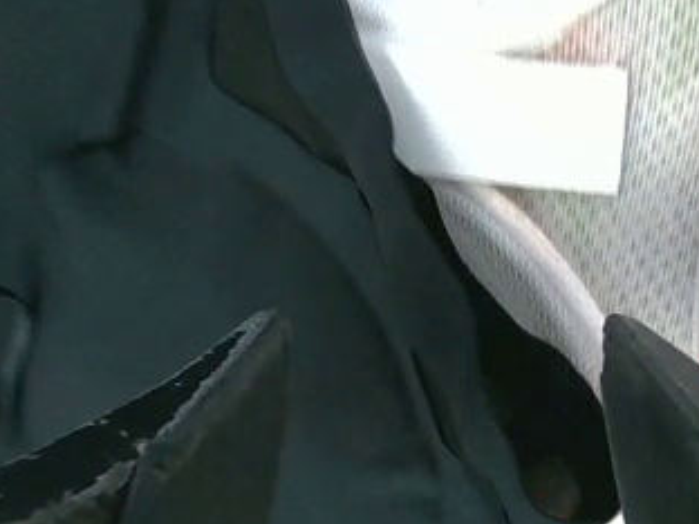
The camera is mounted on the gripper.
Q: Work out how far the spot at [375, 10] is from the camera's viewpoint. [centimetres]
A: 17 centimetres
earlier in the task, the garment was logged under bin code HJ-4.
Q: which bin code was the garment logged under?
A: it was logged under bin code HJ-4.
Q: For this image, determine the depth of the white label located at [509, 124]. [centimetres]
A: 16 centimetres
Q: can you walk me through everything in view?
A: dark, smooth fabric with soft folds and seams fills most of the left and middle. on the right there's a pale textured surface with a blank-looking white tag at the top. two dark gripper fingers poke in near the bottom, and the left one has a worn, scuffed edge.
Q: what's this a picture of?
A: it's a close-up of dark folded fabric with a white tag beside it, lying on a light textured surface, with dark gripper fingers in front.
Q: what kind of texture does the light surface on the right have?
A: it has a fine woven, mesh-like texture.
